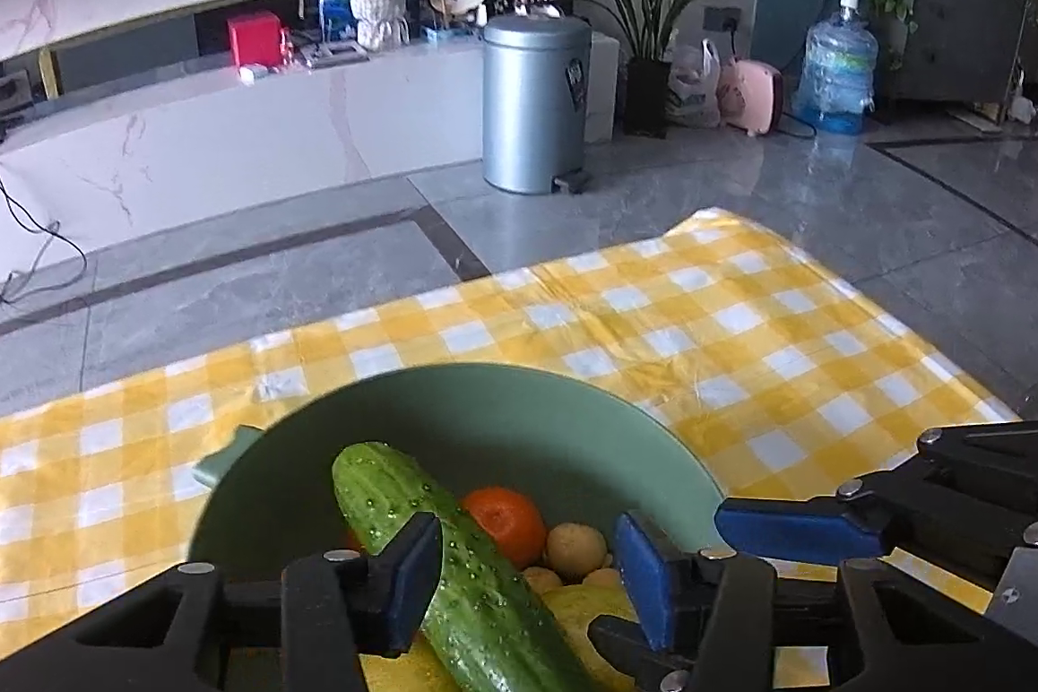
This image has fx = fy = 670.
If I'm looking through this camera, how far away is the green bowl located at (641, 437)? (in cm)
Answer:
The camera is 27.4 cm from the green bowl located at (641, 437).
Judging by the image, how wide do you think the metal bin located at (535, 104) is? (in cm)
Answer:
Somewhere near 24.7 cm.
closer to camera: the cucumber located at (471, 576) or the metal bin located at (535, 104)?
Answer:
The cucumber is nearer.
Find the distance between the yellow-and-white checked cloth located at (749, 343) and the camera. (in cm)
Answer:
44.7 cm or so.
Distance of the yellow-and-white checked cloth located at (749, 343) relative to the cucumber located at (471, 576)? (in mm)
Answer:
About 307 mm apart.
